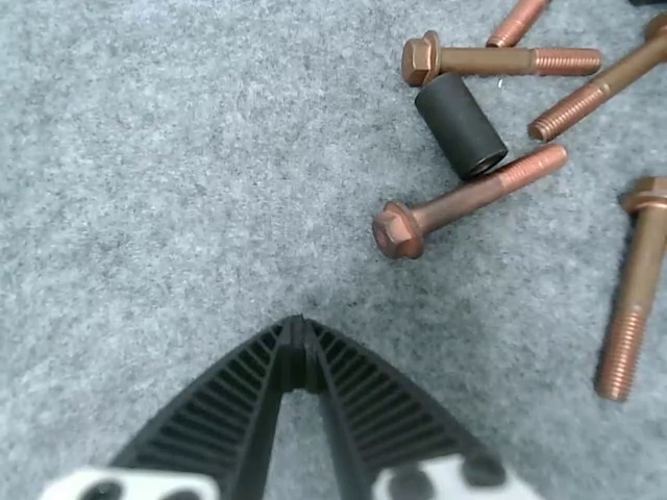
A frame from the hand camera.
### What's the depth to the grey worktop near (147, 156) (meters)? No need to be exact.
0.17 meters

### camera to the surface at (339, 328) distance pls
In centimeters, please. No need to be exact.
15 centimeters

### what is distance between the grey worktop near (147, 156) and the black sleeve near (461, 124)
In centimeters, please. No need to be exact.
11 centimeters

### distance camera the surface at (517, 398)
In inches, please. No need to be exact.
6 inches

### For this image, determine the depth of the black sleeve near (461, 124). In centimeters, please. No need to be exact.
16 centimeters

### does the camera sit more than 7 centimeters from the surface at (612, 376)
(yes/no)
yes

